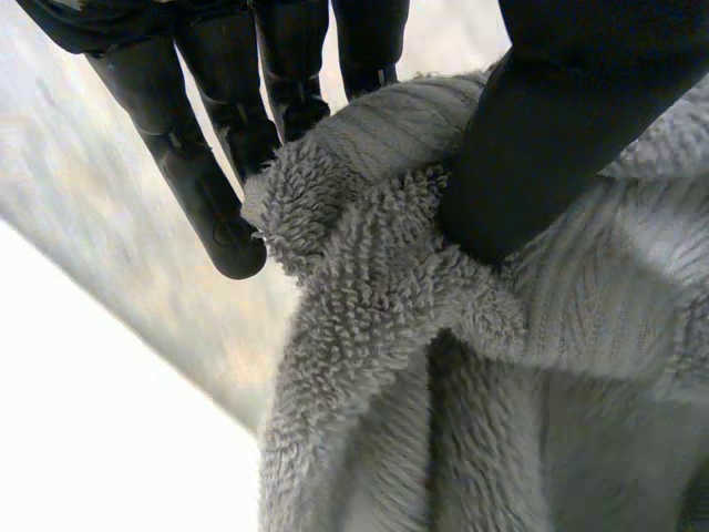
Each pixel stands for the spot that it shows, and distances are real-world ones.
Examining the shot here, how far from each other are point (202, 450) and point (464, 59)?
50.0 centimetres

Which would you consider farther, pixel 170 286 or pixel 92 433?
pixel 170 286

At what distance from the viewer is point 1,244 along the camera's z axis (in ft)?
1.396

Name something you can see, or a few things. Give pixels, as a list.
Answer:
- towel (443,366)

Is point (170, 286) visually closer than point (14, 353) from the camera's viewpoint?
No

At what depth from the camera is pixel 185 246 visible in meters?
0.464

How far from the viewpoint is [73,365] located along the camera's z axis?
379 mm

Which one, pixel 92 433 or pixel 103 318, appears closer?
pixel 92 433

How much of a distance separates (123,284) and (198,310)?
0.082 m

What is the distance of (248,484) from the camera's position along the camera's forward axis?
0.422 meters

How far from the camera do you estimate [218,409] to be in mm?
475

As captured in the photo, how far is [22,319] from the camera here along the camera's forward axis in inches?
14.83

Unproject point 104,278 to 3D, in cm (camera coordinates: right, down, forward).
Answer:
(-26.4, 0.9, 45.5)

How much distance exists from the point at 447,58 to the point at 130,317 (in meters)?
0.451

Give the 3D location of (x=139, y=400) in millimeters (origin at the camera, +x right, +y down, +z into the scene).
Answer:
(-203, 122, 404)

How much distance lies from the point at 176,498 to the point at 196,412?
119mm

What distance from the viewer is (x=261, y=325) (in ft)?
1.565

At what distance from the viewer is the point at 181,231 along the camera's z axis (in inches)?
18.21
